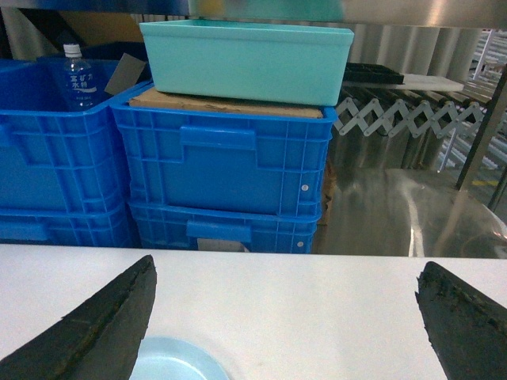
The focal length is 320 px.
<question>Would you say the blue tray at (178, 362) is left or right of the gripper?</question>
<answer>left</answer>
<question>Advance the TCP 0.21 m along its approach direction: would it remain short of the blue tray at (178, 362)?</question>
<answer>no</answer>
